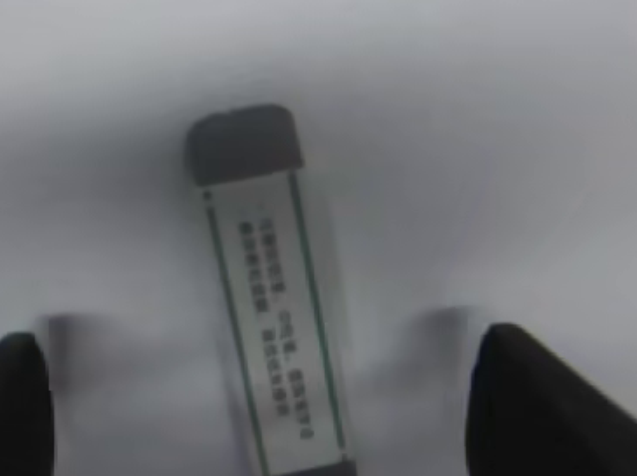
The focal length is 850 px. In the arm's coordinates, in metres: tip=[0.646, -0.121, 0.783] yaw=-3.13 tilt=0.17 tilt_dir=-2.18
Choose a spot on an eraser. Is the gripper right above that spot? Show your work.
Eraser: pixel (276, 372)
Spot straight below the gripper: (267, 398)
Offset right in the picture ≈ 0.001 m
Offset up in the picture ≈ 0.005 m
Picture right, in the arm's axes = (cos(yaw), sin(yaw)) = (cos(-3.13), sin(-3.13)) = (-1.000, -0.012)
Picture up, in the arm's axes = (-sin(yaw), cos(yaw)) = (0.012, -1.000)
Move = offset right · picture right + offset up · picture up = 0.001 · (-1.000, -0.012) + 0.005 · (0.012, -1.000) = (-0.001, -0.005) m
New position = tip + move = (0.646, -0.121) + (-0.001, -0.005) = (0.645, -0.126) m
Length of the move = √((-0.001)² + (-0.005)²) = 0.005 m
Lined up (within 0.02 m)? 0.005 < 0.02, so yes
